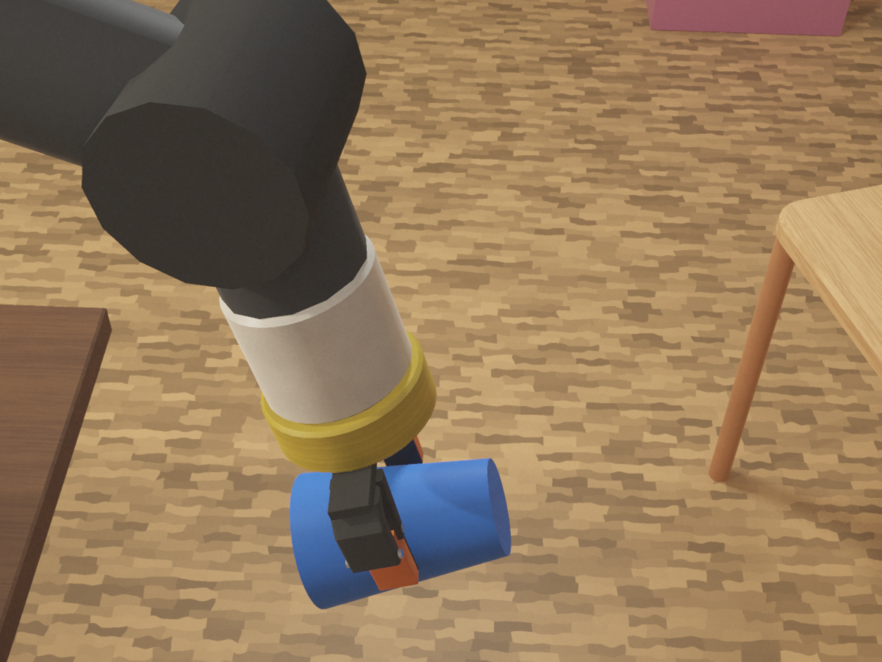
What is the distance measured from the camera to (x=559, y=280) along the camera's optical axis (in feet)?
6.26

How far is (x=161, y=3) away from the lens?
8.128 ft

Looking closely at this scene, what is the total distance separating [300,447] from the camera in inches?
20.73

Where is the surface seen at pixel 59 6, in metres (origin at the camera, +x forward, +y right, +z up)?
(0.430, -0.137, 0.117)

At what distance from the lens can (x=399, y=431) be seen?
526 mm

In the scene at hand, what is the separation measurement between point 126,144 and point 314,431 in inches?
6.16

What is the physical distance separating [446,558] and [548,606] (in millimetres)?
949

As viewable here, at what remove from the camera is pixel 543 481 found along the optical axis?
1628 millimetres

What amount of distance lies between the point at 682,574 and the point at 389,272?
683mm

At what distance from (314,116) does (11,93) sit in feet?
0.36

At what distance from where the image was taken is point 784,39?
2425 mm

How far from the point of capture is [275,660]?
143.3cm

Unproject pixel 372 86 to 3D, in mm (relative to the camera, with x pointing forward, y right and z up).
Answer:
(2280, -131, 466)

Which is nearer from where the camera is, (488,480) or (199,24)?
(199,24)

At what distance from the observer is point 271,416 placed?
21.06 inches

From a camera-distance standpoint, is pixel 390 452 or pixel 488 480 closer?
pixel 390 452

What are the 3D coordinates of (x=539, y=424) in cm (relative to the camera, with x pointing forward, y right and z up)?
(169.9, 13.9, -13.2)

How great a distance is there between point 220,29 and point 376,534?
0.22m

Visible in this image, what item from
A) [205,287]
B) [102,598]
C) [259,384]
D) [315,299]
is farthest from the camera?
[205,287]

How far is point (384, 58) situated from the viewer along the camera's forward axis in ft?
7.71

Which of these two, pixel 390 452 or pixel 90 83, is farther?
pixel 390 452

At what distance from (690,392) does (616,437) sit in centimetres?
14.6

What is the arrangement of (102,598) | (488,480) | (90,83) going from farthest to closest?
1. (102,598)
2. (488,480)
3. (90,83)
